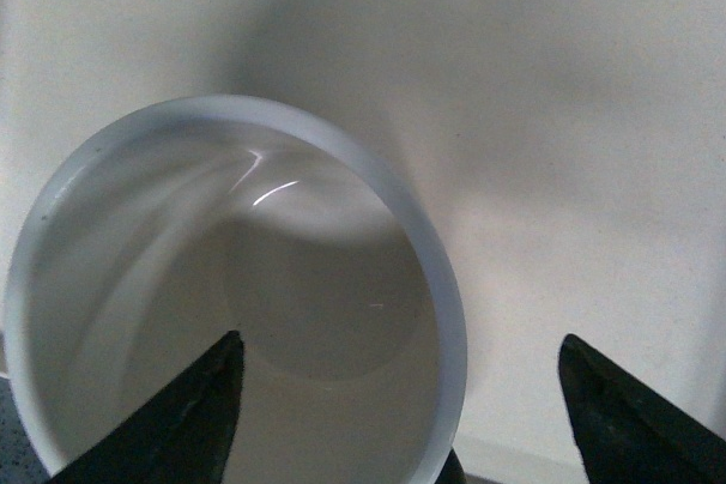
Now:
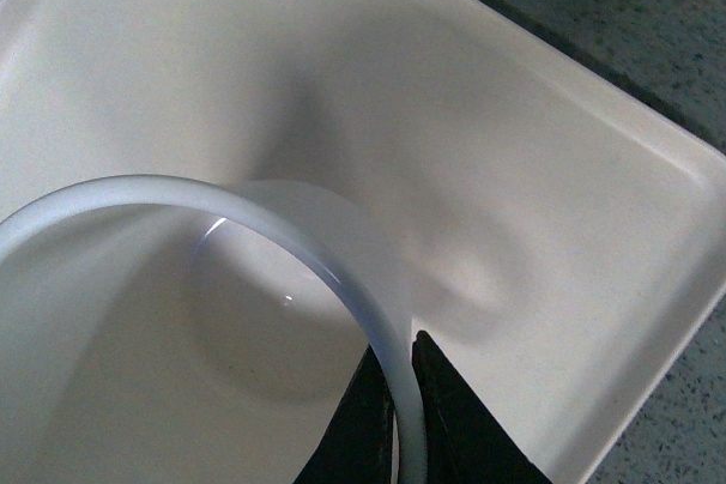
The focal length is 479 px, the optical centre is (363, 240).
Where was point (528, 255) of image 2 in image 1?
[591, 81]
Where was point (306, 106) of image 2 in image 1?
[274, 34]
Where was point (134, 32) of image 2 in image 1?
[72, 43]
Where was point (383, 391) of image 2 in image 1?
on the gripper
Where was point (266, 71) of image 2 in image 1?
[218, 17]
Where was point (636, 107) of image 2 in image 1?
out of view
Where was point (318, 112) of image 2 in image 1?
[289, 34]
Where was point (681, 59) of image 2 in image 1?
out of view
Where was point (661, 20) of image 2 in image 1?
out of view
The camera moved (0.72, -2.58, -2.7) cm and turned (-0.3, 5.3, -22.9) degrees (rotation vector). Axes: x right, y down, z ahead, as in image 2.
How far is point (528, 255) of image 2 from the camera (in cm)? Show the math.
Match in image 1: (591, 81)
Lens distortion: small
With the camera's turn undone = (591, 81) rotated by (0.3, -5.3, 22.9) degrees = (582, 174)
Shift in y = 174 - 255 = -81 px
Pixels from centre = 174 - 240 = -66 px
Depth = (focal length * move down - pixels from centre * move ahead) / shift = (479 * (-2.58) - (-66) * (-2.7)) / (-81) = (-1235.82 - 178.2) / (-81) = -1414.02 / (-81) = 17.5 cm
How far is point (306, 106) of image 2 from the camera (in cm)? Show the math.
Match in image 1: (274, 34)
Lens distortion: small
With the camera's turn undone = (274, 34) rotated by (0.3, -5.3, 22.9) degrees = (318, 1)
Shift in y = 1 - 106 = -105 px
Pixels from centre = 1 - 240 = -239 px
Depth = (focal length * move down - pixels from centre * move ahead) / shift = (479 * (-2.58) - (-239) * (-2.7)) / (-105) = (-1235.82 - 645.3) / (-105) = -1881.12 / (-105) = 17.9 cm
